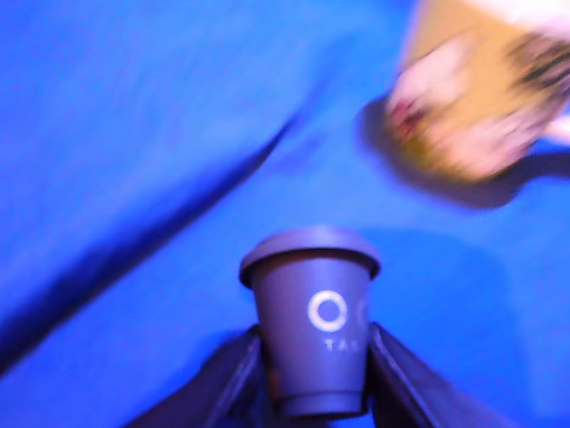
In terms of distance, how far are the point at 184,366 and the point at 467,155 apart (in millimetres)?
146

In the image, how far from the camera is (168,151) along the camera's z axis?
19.5 cm

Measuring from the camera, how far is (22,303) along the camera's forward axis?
0.444 feet

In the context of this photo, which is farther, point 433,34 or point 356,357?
point 433,34

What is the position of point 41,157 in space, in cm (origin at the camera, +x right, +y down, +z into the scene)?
(-9.0, -2.1, 19.0)

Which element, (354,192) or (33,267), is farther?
(354,192)

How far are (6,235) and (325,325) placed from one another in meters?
0.12

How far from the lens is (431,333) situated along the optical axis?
0.569 ft

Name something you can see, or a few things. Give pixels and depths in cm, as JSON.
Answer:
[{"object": "navy capsule", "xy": [312, 319], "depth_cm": 10.8}, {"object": "mug", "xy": [507, 78], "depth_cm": 18.8}, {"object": "cloth", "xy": [101, 121], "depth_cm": 20.8}]

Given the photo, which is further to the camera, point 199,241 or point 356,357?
point 199,241

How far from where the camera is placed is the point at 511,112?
19.9 cm

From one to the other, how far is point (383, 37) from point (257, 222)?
0.16 m

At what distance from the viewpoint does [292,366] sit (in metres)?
0.11

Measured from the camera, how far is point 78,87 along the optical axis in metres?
0.22

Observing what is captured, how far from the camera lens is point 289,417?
10.7 cm

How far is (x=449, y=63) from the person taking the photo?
0.647 feet

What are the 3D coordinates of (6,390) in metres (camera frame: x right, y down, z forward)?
(-0.076, 0.048, 0.138)

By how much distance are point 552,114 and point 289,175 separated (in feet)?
0.36
